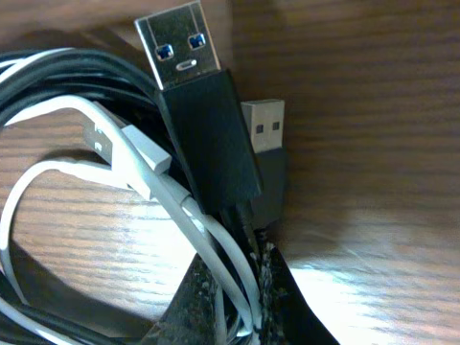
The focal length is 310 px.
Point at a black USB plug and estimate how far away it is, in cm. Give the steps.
Position in the image: (199, 106)
Opposite edges: (164, 120), (236, 96)
Span in the image = sqrt((236 - 164)**2 + (120 - 96)**2) = 76 px
Actual span ~ 1.7 cm
Depth = focal length * actual span / span in the image = 310 * 1.7 / 76 = 6.9 cm
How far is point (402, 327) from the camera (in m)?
0.096
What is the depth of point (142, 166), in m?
0.078
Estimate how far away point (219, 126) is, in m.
0.068
